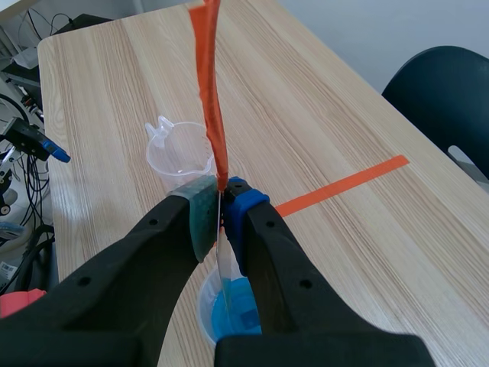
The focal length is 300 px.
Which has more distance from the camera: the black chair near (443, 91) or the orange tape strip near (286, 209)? It would be the black chair.
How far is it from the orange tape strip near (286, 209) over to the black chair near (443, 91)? I'd say 0.374 m.
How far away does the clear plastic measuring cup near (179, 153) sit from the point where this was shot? The clear plastic measuring cup near (179, 153) sits about 0.464 m away.
